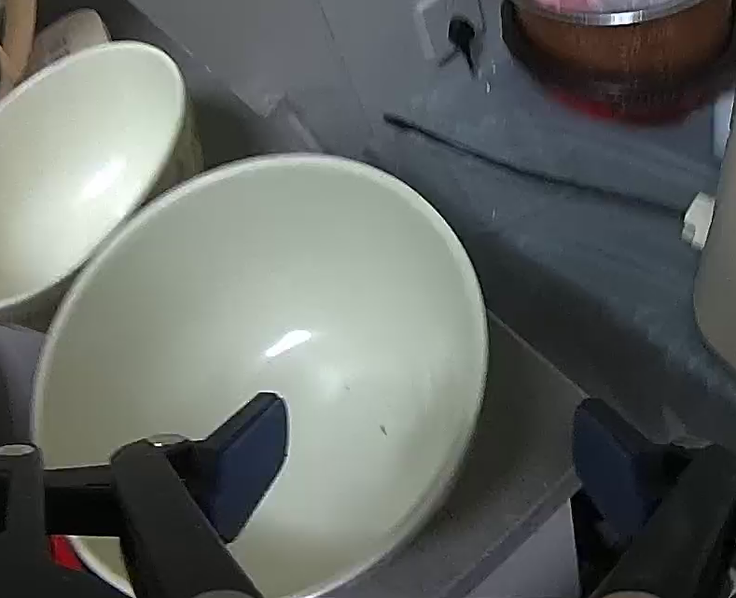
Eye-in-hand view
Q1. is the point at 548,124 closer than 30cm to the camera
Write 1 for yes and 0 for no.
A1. 0

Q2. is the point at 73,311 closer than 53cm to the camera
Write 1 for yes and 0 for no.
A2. 1

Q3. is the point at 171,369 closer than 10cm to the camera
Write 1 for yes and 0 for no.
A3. 0

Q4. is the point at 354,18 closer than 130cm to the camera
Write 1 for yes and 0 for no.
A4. 1

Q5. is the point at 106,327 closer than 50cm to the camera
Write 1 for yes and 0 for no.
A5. 1

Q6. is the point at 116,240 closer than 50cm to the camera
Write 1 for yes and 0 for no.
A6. 1

